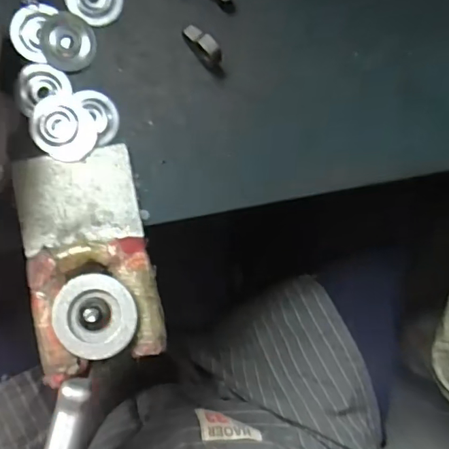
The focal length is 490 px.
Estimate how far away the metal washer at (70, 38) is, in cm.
30.8
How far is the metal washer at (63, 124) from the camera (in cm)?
30.8
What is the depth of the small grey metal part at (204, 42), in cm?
31.1
